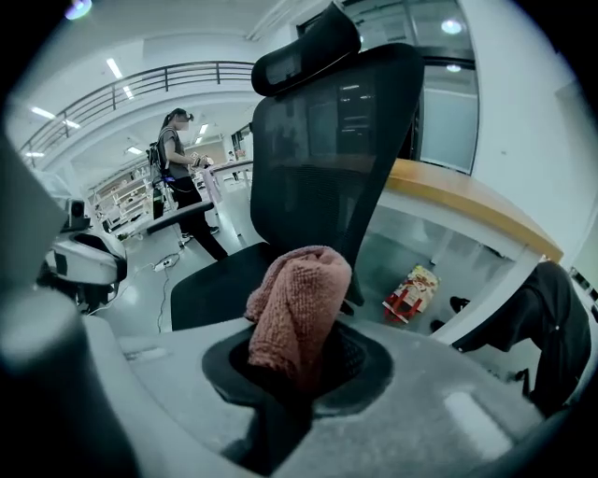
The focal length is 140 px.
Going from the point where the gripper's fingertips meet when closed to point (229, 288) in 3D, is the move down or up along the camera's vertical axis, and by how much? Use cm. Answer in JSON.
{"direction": "down", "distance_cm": 10.0}

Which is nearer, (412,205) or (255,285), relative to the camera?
(412,205)

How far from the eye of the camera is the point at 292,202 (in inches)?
13.80

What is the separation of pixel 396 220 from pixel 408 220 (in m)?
0.19

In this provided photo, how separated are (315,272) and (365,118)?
25.4 centimetres

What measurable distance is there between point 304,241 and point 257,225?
257 millimetres

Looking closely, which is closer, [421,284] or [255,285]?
[255,285]

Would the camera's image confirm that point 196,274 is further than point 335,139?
Yes

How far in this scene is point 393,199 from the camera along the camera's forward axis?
0.25 metres

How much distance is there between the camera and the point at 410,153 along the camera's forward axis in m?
1.83

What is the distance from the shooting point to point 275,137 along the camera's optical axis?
34.5 cm

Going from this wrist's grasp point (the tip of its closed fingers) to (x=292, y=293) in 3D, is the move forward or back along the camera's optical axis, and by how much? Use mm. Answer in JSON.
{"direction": "back", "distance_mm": 29}

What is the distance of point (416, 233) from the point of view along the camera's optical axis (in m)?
1.30

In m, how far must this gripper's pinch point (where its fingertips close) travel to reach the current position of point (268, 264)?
0.42

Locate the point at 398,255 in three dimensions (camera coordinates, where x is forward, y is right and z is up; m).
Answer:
(1.074, 0.845, -0.114)

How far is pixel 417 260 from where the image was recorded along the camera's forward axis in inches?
39.28

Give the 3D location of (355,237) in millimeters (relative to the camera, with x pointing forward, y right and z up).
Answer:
(243, 99, 8)

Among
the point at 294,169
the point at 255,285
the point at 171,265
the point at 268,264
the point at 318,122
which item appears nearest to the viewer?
the point at 318,122

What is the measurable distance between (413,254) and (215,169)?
192.5 centimetres

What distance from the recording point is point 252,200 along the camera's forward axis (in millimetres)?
502

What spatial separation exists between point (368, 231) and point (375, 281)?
0.66 metres

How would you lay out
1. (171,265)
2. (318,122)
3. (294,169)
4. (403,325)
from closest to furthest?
(318,122), (294,169), (403,325), (171,265)

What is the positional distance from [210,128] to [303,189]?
608.5 centimetres

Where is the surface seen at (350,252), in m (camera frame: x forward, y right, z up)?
(0.257, 0.095, -0.020)

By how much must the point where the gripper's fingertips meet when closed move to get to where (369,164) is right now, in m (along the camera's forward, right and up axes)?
(0.087, 0.116, 0.174)

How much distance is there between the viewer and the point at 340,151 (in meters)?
0.22

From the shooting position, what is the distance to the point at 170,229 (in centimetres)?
199.5
